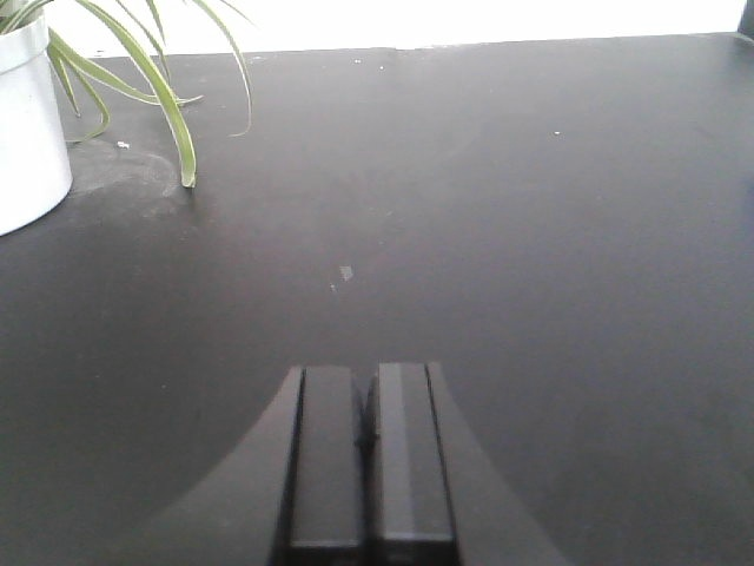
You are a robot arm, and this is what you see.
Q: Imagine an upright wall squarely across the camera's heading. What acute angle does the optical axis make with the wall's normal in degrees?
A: 39 degrees
